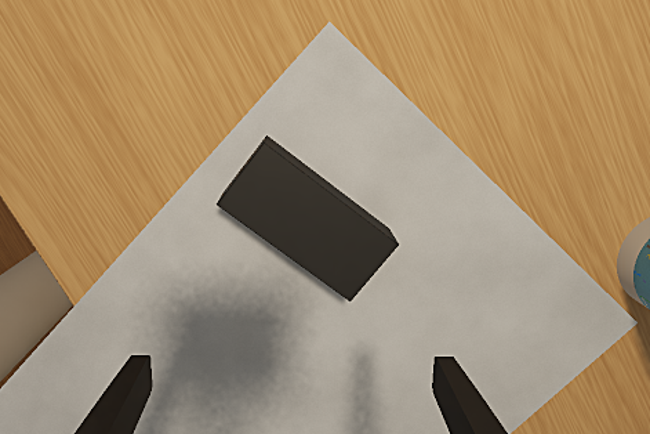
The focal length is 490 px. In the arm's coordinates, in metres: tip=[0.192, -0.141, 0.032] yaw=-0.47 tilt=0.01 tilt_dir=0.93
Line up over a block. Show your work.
Block: pixel (308, 219)
Spot straight below the gripper: (293, 244)
Offset right in the picture ≈ 0.008 m
Offset up in the picture ≈ 0.014 m
Picture right, in the arm's axes = (cos(yaw), sin(yaw)) = (cos(-0.47), sin(-0.47)) = (0.892, -0.453)
Picture up, in the arm's axes = (-sin(yaw), cos(yaw)) = (0.453, 0.892)
Move = offset right × picture right + offset up × picture up = 0.008 × (0.892, -0.453) + 0.014 × (0.453, 0.892) = (0.013, 0.009) m
New position = tip + move = (0.192, -0.141) + (0.013, 0.009) = (0.205, -0.132) m
Distance to move = √(0.013² + 0.009²) = 0.016 m
Lined up before the move (within 0.02 m)? 0.016 < 0.02, so yes
